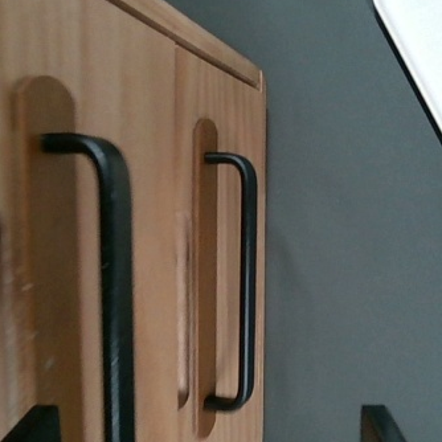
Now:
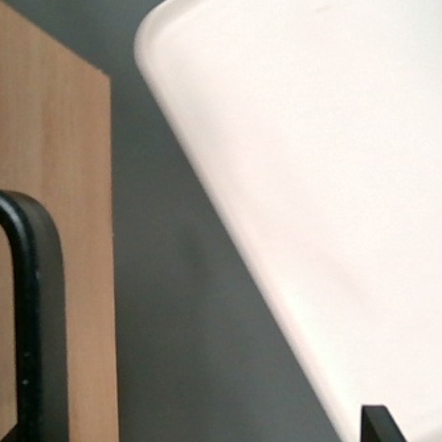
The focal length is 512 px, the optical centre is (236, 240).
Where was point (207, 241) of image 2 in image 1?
[438, 182]
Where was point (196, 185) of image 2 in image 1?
[431, 126]
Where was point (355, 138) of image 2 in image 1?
out of view
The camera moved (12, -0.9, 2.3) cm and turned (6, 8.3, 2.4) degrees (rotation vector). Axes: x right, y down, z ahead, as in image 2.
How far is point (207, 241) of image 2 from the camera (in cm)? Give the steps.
Same point in image 1: (438, 182)
Lens distortion: small
Corrected for the turn = (438, 182) rotated by (-6, -8.3, -2.4) degrees = (354, 231)
Disparity in x = 354 - 207 = 147 px
Pixels from centre = 354 - 236 = 118 px
Depth = (focal length × move right - pixels from centre × move ahead) / disparity = (512 × 12 - 118 × 2.3) / 147 = (6144 - 271.4) / 147 = 5872.6 / 147 = 39.9 cm
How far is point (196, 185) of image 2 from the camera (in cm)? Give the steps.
Same point in image 1: (431, 126)
Lens distortion: small
Corrected for the turn = (431, 126) rotated by (-6, -8.3, -2.4) degrees = (344, 179)
Disparity in x = 344 - 196 = 148 px
Pixels from centre = 344 - 236 = 108 px
Depth = (focal length × move right - pixels from centre × move ahead) / disparity = (512 × 12 - 108 × 2.3) / 148 = (6144 - 248.4) / 148 = 5895.6 / 148 = 39.8 cm
